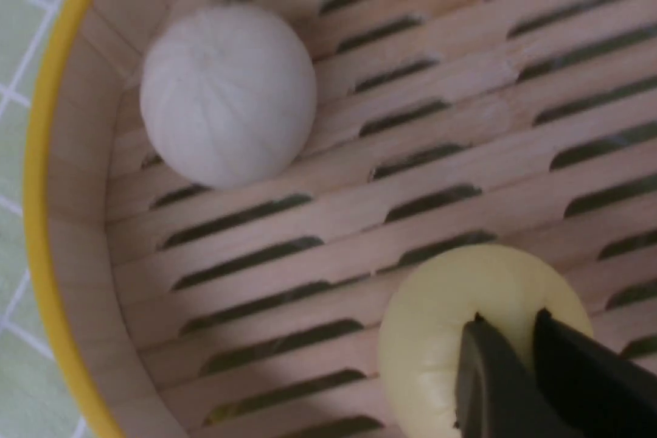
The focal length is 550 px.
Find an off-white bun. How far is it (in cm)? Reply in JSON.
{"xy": [227, 93], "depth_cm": 15.0}
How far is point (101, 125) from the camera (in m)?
0.174
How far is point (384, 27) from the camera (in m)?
0.181
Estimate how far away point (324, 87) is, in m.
0.179
